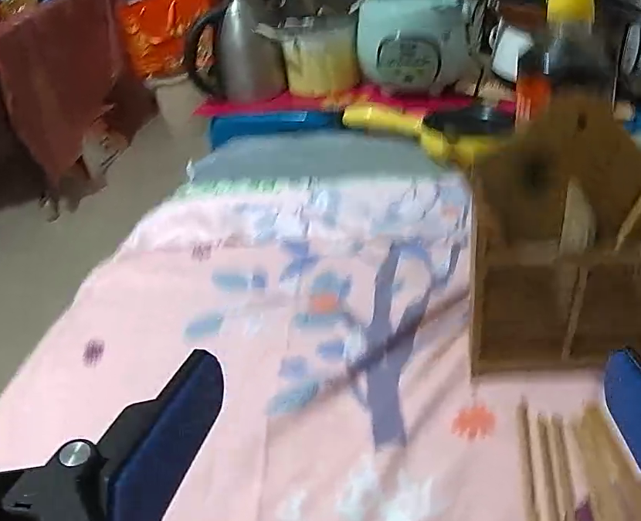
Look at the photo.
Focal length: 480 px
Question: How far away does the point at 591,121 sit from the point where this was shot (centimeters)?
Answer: 26.4 cm, roughly.

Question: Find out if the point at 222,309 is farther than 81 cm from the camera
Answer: no

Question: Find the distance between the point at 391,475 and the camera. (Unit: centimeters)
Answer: Approximately 27.7 cm.

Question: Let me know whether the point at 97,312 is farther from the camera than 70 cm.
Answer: no

